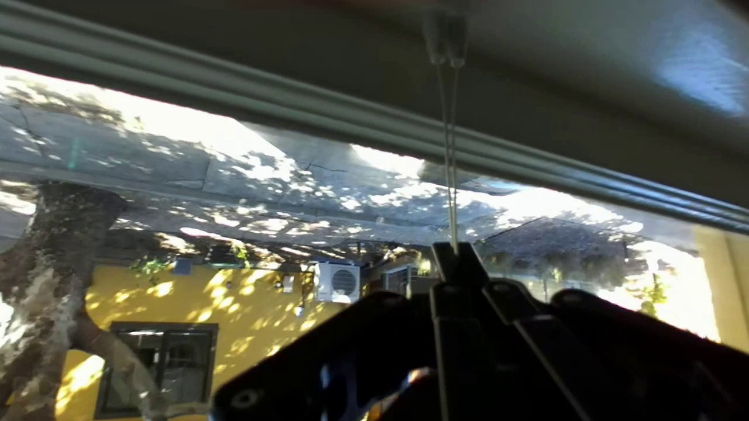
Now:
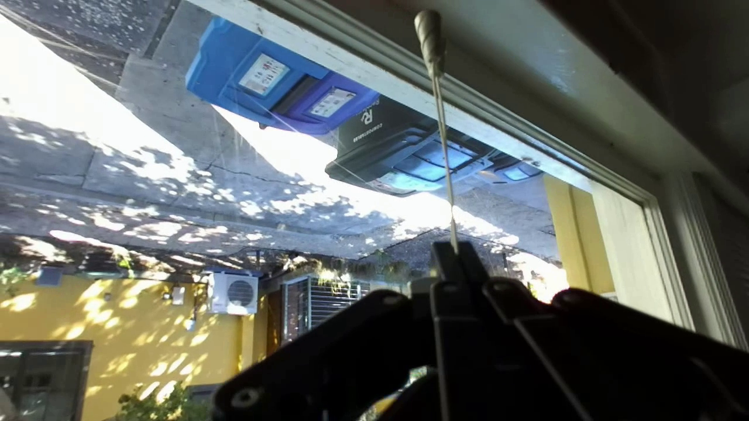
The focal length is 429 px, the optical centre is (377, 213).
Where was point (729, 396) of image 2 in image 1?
on the gripper
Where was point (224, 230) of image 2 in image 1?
[327, 224]
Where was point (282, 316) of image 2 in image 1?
hidden
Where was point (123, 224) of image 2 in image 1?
[238, 221]
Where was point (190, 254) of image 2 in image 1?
[297, 245]
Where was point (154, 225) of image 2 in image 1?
[264, 222]
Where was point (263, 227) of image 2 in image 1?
[362, 221]
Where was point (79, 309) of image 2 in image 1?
[207, 296]
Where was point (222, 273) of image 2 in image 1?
[326, 263]
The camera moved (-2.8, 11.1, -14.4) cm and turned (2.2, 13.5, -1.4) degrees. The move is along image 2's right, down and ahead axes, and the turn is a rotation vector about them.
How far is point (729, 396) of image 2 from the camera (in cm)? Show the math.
Match in image 1: it moves with the camera, so can't triangulate
Depth by eye ≈ 8.7 cm
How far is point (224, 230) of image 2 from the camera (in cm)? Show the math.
Match in image 1: (327, 224)
Lens distortion: small
Corrected for the turn = (327, 224) rotated by (-2.2, -13.5, 1.4) degrees = (219, 239)
Shift in y = 239 - 230 = 9 px, too small to triangulate
Depth by eye ≈ 556.9 cm
